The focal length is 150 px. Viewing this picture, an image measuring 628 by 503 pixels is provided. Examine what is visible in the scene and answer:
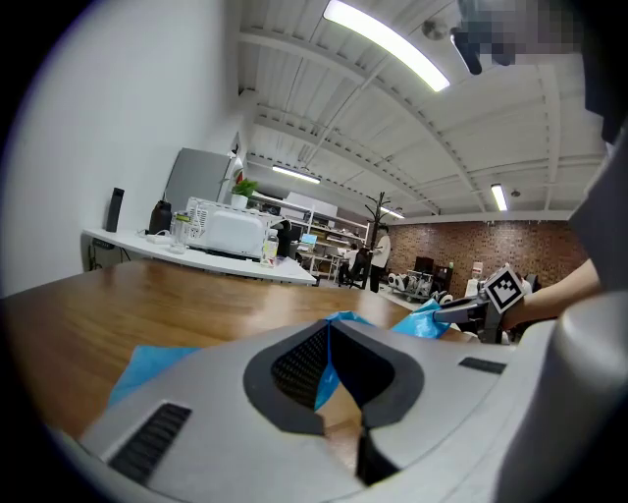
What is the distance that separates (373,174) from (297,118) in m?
1.871

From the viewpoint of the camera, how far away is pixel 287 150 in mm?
2895

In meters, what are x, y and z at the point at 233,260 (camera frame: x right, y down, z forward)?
(-0.438, 0.067, 0.633)

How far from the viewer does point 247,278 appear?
52.1cm

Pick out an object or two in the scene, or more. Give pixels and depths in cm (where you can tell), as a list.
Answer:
- white microwave (232,230): 66.5 cm
- brick wall (471,245)

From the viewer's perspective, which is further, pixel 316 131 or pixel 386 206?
pixel 386 206

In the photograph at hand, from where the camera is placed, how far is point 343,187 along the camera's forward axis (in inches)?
164.56

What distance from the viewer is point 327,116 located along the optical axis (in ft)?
5.984

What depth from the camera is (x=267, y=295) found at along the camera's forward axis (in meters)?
0.413

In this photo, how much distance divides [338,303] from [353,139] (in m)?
2.784

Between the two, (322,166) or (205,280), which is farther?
(322,166)

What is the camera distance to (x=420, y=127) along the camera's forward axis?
141.6cm

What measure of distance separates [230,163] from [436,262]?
16.370 feet

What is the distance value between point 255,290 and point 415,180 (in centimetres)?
382.6

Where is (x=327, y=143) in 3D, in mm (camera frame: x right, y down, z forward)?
(33, -1911, 2425)

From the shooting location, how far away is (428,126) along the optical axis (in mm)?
1426

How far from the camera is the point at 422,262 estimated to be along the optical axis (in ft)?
12.773

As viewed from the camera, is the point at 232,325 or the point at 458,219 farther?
the point at 458,219
